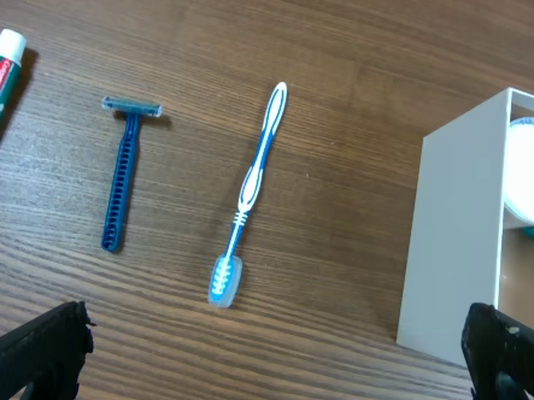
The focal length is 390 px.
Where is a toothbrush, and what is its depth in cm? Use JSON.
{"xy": [227, 269], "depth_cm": 27.5}
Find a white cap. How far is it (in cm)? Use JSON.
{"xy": [7, 48], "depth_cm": 27.8}
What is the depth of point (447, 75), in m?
0.383
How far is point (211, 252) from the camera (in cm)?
29.6
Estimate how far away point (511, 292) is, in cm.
34.2
